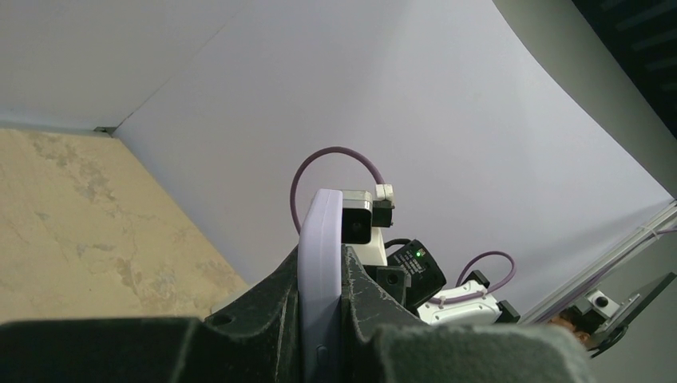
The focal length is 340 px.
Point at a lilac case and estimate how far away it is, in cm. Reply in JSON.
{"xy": [320, 230], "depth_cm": 11.0}
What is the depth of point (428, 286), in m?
0.341
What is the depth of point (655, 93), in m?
2.091
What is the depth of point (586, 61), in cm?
209.8
